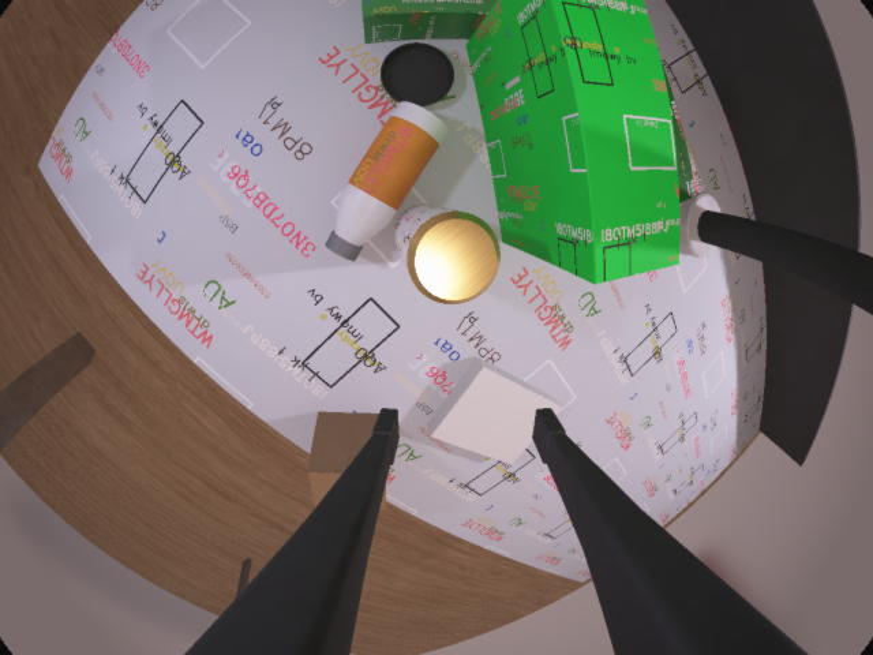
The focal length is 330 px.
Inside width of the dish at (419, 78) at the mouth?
approx. 62 mm
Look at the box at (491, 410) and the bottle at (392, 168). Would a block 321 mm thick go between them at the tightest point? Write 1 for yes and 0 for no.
0
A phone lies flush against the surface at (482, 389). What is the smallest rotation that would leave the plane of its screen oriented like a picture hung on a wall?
approx. 90°
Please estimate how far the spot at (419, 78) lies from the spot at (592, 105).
approx. 176 mm
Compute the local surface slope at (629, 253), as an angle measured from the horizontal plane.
approx. 0°
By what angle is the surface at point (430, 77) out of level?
approx. 0°
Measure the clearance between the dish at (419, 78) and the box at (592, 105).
approx. 20 mm
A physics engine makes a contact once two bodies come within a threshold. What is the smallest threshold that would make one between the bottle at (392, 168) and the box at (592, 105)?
approx. 40 mm
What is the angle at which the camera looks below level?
approx. 65°
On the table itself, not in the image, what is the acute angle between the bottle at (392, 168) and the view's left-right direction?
approx. 57°
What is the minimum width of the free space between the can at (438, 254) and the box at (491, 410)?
approx. 118 mm
